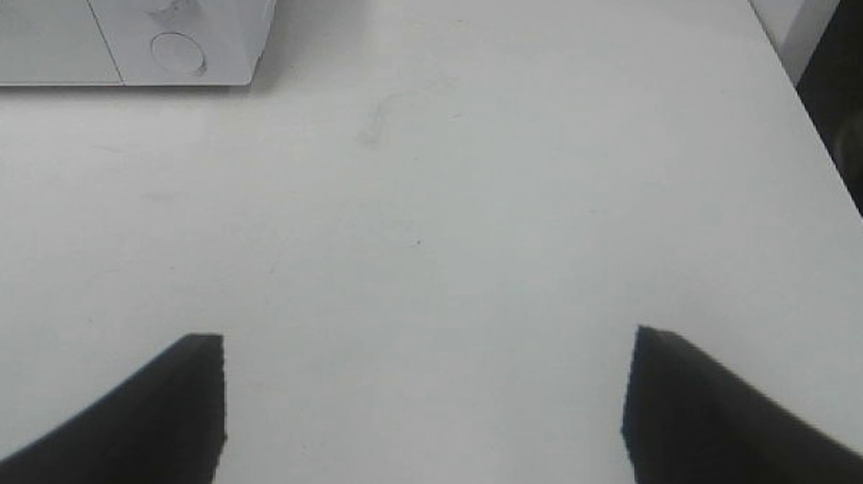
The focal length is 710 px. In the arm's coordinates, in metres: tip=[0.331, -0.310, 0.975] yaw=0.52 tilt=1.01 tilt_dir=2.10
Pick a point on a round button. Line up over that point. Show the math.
Round button: pixel (176, 53)
Spot straight below the gripper: below the image
Offset right in the image ~ -0.167 m
Offset up in the image ~ 0.331 m
Image right, in the arm's axes = (cos(yaw), sin(yaw)) = (cos(0.52), sin(0.52)) = (0.868, 0.497)
Image up, in the arm's axes = (-sin(yaw), cos(yaw)) = (-0.497, 0.868)
Move = offset right * image right + offset up * image up = -0.167 * (0.868, 0.497) + 0.331 * (-0.497, 0.868) = (-0.309, 0.204) m
Target = tip + move = (0.331, -0.310) + (-0.309, 0.204) = (0.022, -0.106) m
Length of the move = sqrt((-0.309)**2 + 0.204**2) = 0.370 m
Lined up already (within 0.02 m)? 0.370 >= 0.02, so no
